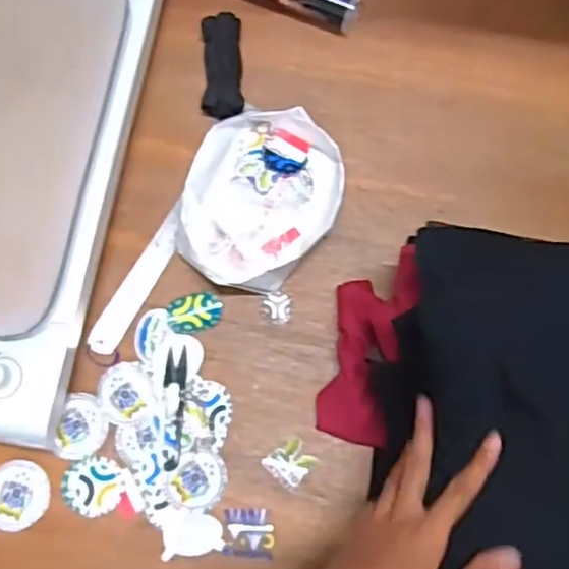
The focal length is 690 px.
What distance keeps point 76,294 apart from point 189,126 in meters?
0.255

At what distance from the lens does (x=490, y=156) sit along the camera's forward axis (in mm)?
778

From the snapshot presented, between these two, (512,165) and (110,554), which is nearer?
(110,554)

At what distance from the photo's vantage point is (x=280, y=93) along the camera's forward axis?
79.5 centimetres

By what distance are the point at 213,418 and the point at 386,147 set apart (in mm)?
356

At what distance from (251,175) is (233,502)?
338 mm

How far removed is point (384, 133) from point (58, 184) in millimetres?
366

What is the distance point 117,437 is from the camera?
70.2 centimetres

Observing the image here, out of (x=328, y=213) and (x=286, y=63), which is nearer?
(x=328, y=213)

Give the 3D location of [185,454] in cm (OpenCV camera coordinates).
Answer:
(-9.9, 16.8, 70.0)

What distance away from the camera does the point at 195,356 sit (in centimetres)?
71.9

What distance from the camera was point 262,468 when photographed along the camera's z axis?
702mm

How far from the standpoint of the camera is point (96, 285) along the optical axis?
2.371ft

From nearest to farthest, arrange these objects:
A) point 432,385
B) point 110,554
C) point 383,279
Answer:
point 432,385
point 110,554
point 383,279

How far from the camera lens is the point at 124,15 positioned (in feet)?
2.354

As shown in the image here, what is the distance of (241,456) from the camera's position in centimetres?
70.3

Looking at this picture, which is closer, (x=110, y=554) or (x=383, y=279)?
(x=110, y=554)

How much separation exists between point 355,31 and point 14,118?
16.09 inches

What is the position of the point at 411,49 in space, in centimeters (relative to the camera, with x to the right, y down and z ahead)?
(15.1, -27.9, 80.2)

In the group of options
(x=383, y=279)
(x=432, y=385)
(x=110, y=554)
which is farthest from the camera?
(x=383, y=279)

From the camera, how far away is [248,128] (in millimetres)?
770

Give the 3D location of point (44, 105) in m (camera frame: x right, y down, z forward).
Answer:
(-0.250, -0.186, 0.691)

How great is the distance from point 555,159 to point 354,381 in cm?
33.5
